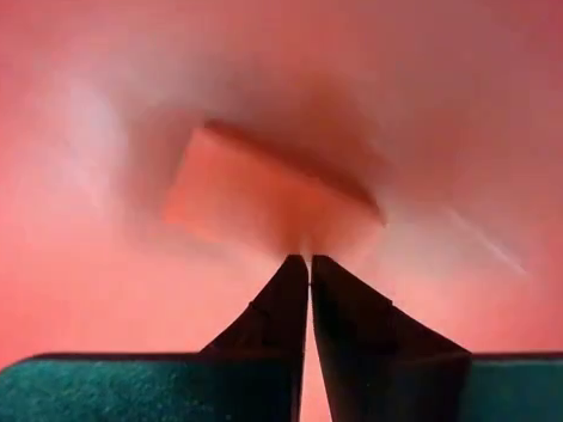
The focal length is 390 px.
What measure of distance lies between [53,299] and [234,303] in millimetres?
67

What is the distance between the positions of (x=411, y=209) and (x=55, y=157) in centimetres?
11.5

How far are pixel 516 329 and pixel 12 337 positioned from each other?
0.624 ft

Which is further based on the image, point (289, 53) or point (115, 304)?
point (115, 304)

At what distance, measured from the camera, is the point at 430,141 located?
0.389 feet

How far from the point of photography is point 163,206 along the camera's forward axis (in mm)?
128

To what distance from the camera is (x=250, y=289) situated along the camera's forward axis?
139 millimetres

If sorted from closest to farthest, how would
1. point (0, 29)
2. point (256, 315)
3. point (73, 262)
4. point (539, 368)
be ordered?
point (539, 368), point (256, 315), point (0, 29), point (73, 262)

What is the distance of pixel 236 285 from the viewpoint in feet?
0.455

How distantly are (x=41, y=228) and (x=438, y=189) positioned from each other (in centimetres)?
13.3

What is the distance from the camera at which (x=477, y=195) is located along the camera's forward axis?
125mm

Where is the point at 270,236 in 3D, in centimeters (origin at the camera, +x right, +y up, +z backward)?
(-0.3, -0.8, -11.8)

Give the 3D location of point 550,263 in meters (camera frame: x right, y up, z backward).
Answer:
(0.091, -0.018, -0.131)

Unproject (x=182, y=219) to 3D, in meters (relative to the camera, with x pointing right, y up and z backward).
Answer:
(-0.030, -0.003, -0.119)

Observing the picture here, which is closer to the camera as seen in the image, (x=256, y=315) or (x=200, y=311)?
(x=256, y=315)

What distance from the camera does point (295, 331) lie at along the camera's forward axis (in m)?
0.066

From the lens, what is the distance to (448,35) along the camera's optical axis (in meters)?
0.108

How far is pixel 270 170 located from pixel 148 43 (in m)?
0.050

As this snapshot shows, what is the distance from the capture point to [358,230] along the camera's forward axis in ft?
0.385

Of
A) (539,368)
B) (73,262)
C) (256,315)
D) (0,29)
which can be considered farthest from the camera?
(73,262)

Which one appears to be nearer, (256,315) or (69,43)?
(256,315)

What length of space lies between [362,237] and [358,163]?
23mm

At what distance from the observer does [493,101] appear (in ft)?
0.374
